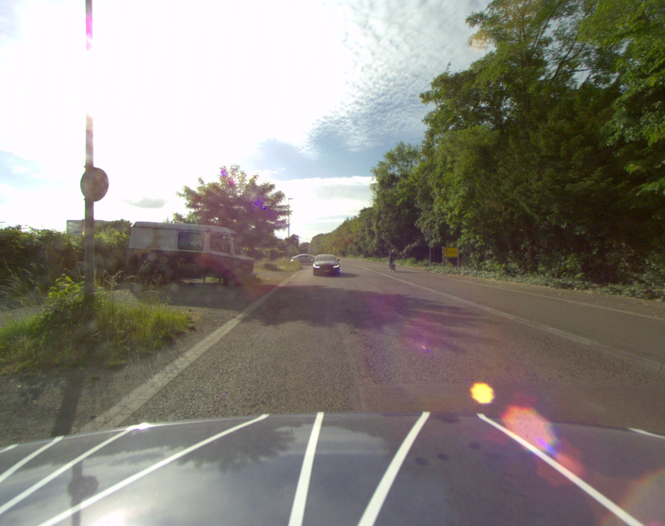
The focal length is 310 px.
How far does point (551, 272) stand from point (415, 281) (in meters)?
6.18

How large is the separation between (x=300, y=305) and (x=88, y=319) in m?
5.98

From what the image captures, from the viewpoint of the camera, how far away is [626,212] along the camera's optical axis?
9019 mm

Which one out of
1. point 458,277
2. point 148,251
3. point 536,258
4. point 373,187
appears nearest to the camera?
point 148,251

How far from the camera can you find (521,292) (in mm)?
12050

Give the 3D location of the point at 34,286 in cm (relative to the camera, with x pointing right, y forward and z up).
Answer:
(-941, 949, -74)

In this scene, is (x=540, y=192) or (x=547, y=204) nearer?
(x=540, y=192)

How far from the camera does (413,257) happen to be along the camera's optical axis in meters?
35.7

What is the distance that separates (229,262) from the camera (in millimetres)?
13292

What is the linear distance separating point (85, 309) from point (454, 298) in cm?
1020

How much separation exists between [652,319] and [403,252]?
29.2 m

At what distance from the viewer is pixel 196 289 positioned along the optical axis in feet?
42.2

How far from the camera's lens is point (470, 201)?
52.4ft

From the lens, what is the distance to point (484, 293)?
39.9 feet

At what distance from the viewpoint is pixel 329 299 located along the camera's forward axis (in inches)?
454

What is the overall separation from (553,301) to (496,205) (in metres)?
3.94

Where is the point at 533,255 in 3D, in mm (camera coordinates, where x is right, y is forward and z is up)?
(9006, 14518, 330)

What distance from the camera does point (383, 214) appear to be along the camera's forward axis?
45.6 metres

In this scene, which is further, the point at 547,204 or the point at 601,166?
the point at 547,204

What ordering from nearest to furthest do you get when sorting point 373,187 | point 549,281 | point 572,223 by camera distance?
point 572,223, point 549,281, point 373,187

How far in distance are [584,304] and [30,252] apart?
1679 centimetres

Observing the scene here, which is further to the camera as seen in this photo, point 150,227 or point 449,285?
point 449,285

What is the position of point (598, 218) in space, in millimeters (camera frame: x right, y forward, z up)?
(8245, 10061, 1403)
